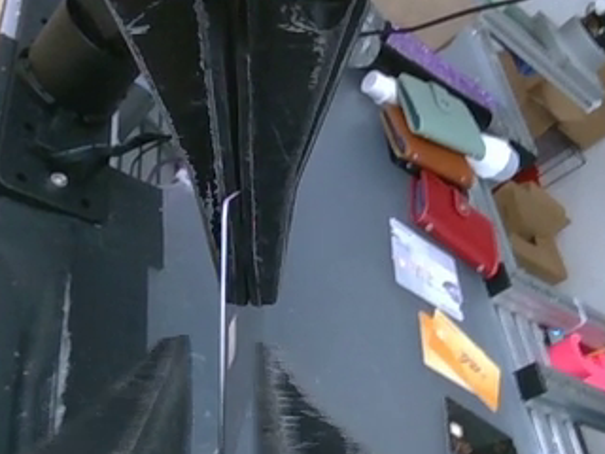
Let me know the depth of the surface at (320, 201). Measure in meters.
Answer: 0.618 m
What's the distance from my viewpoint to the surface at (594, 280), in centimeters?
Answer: 272.9 cm
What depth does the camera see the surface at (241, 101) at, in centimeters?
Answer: 13.4 cm
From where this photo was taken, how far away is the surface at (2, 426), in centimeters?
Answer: 32.6 cm
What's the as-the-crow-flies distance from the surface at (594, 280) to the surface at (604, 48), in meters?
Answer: 1.443 m
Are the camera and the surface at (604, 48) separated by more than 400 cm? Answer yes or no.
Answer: no
